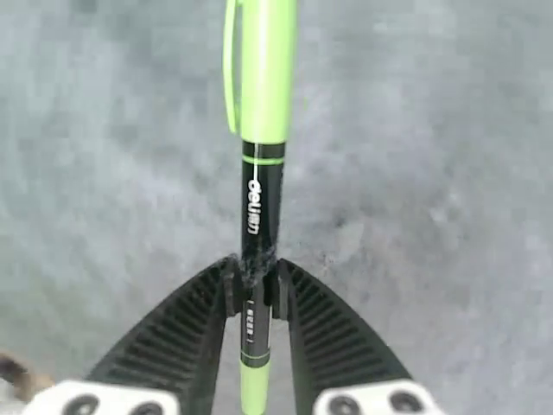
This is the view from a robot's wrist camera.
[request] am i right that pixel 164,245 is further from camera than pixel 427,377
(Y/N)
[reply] N
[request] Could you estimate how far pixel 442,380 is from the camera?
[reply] about 0.235m
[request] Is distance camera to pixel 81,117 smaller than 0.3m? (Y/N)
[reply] Y
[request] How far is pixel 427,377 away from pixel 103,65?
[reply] about 0.234m
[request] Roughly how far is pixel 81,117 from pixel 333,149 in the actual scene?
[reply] about 0.108m
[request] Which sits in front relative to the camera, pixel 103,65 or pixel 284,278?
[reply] pixel 284,278
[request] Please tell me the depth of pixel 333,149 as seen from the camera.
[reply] about 0.180m
